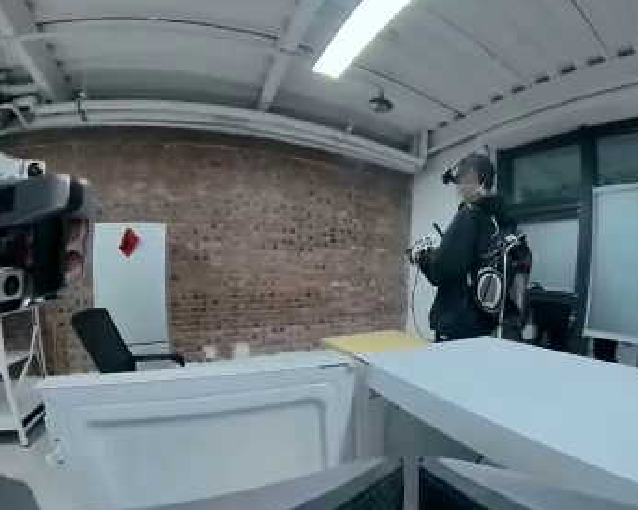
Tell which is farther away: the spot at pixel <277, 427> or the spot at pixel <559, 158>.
The spot at pixel <559, 158>.
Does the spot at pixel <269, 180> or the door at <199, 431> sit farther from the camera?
The spot at pixel <269, 180>.
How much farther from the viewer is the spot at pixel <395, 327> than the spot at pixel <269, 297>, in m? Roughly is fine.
0.4m.
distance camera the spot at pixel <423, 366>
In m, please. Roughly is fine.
0.3m.
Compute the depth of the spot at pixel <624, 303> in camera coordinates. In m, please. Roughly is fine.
1.3m.
